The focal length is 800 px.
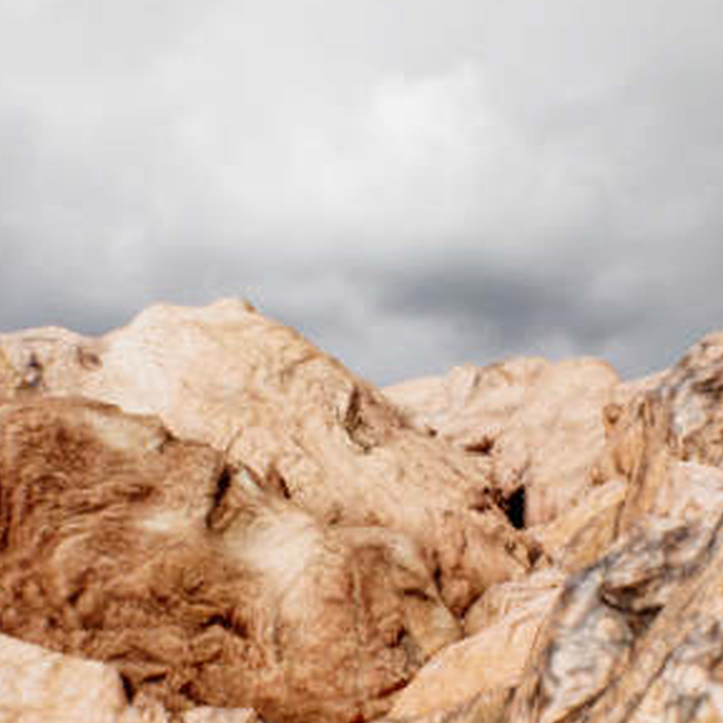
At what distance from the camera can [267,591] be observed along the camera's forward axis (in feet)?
84.9

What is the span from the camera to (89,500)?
25695 mm

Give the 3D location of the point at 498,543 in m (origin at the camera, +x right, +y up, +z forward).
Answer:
(6.20, -8.33, 34.90)

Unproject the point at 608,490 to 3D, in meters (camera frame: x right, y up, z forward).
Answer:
(17.57, -9.37, 54.81)

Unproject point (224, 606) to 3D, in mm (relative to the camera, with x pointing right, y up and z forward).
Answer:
(-4266, -7867, 24958)

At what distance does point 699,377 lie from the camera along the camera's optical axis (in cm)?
3958

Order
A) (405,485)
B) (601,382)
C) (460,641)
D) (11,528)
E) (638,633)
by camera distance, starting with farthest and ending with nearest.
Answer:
(601,382)
(405,485)
(460,641)
(11,528)
(638,633)

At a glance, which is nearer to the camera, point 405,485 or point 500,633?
point 500,633

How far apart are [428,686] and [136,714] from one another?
9121 millimetres

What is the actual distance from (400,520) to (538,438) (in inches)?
1617

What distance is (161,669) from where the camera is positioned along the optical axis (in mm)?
24020

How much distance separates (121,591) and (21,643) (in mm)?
3171

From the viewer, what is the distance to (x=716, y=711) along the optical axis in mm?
9156

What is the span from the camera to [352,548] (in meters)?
27.6

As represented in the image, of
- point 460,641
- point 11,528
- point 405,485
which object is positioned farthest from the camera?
point 405,485

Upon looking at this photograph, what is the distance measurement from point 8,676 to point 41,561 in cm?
339

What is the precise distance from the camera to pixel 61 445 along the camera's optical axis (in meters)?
26.2

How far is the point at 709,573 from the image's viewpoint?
36.9 feet

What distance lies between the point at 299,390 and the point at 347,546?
9710 mm

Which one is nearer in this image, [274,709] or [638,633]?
[638,633]

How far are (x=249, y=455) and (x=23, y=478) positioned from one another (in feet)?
35.3

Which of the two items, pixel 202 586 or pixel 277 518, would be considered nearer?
pixel 202 586

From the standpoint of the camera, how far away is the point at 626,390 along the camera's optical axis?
61839 millimetres
